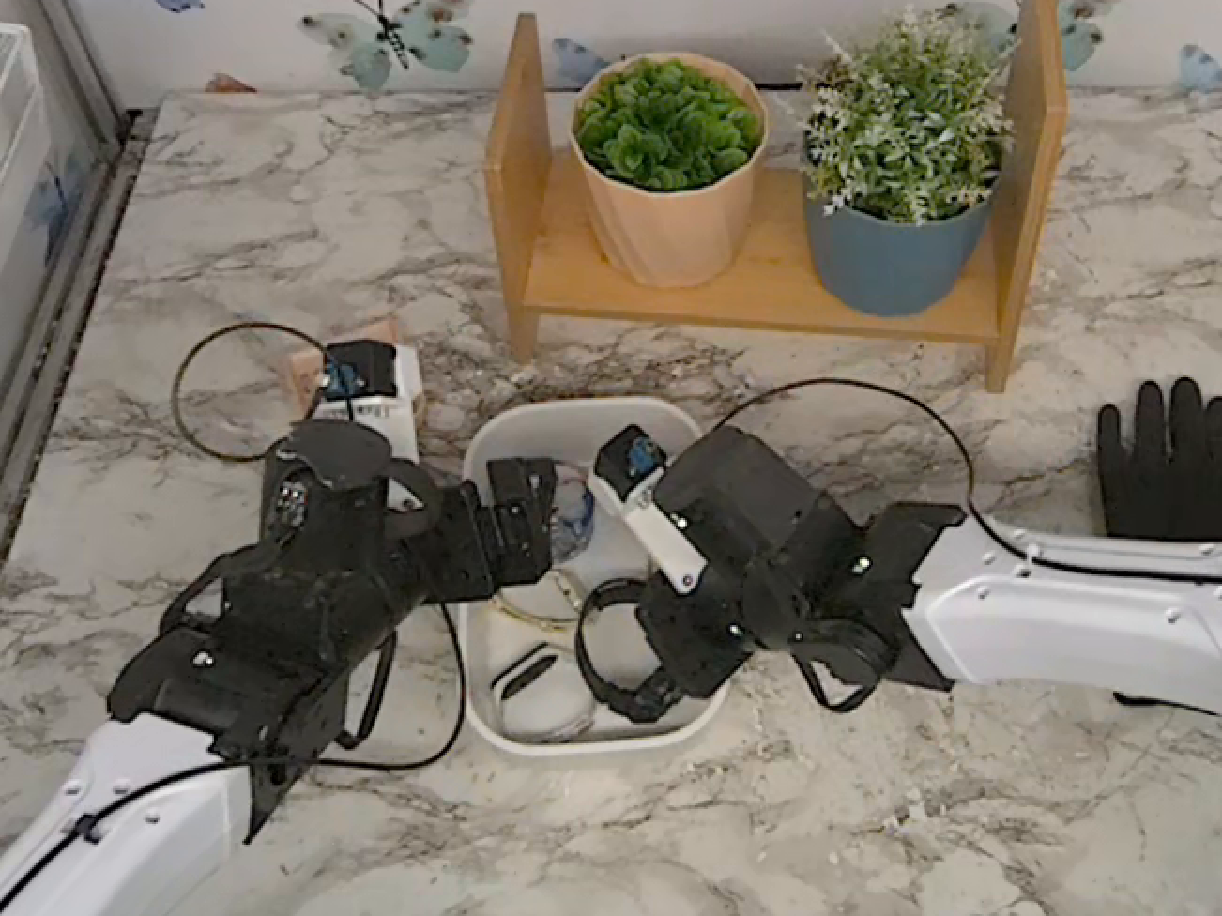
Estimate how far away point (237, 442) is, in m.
1.028
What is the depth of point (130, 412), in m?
1.041
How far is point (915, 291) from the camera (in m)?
1.017
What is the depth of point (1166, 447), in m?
1.018
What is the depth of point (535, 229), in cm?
104.3
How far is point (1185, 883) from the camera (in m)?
0.836
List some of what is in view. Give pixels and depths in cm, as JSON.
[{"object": "blue pot white-green plant", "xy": [903, 137], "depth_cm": 89.8}, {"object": "wooden shelf stand", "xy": [554, 280], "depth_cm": 102.2}, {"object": "pink pot green plant", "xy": [667, 143], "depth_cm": 94.6}]
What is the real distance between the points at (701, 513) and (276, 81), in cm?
72.2
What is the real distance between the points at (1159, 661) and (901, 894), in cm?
36.9
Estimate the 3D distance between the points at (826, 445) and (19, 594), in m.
0.562
